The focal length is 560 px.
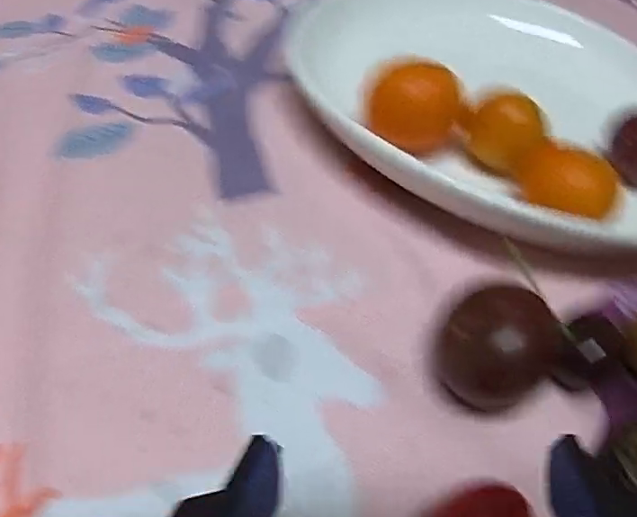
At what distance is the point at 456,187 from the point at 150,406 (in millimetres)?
125

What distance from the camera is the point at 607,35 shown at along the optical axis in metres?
0.33

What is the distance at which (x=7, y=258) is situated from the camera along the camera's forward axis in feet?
0.66

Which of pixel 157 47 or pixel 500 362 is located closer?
pixel 500 362

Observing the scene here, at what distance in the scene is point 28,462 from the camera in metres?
0.15

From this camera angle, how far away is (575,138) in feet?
0.90

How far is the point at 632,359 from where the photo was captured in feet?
0.58

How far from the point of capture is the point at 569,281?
0.680 feet

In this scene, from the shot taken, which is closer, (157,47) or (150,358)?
(150,358)

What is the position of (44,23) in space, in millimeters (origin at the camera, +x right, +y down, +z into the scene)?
(-199, -167, 334)

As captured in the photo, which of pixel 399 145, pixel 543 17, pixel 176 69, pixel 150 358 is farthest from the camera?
pixel 543 17

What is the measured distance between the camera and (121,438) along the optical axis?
157 mm

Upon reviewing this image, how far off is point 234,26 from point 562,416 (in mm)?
292

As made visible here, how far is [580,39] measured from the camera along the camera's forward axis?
0.34m

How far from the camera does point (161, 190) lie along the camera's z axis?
22.9 centimetres

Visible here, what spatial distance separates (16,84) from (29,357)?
19.1 centimetres

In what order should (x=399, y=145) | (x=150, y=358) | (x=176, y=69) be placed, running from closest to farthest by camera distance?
(x=150, y=358) → (x=399, y=145) → (x=176, y=69)

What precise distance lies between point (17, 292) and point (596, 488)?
19.8cm

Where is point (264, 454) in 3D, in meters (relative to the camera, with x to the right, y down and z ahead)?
(-0.012, 0.039, 0.107)

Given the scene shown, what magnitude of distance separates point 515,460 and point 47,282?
0.18 metres

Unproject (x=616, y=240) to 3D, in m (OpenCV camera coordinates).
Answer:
(0.107, -0.008, 0.180)
